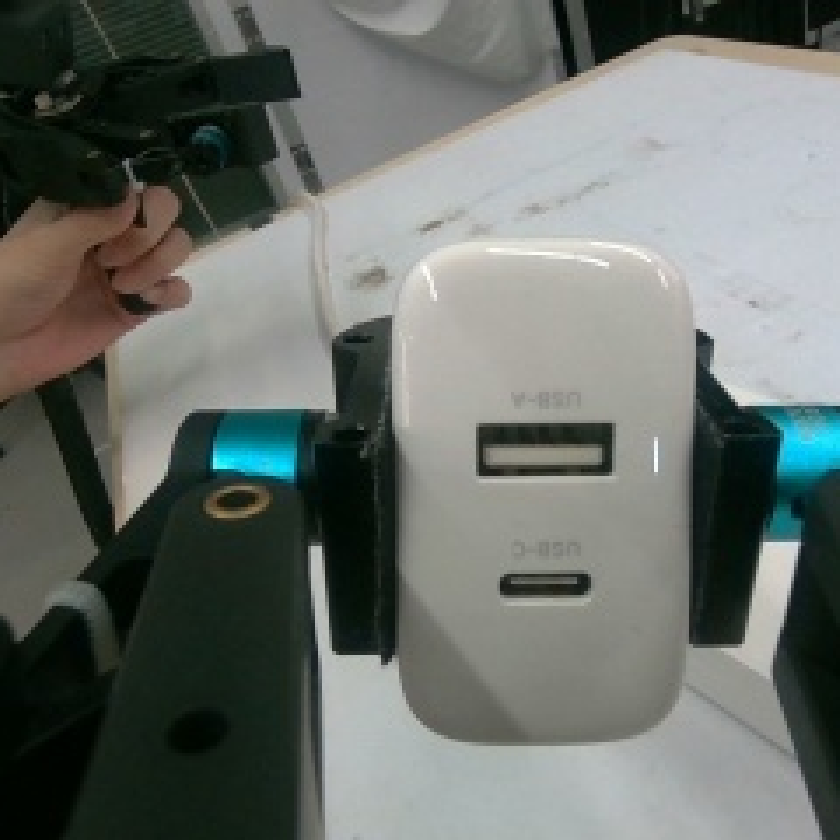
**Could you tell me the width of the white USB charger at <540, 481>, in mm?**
33 millimetres

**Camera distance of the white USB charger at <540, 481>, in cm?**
8.9 centimetres

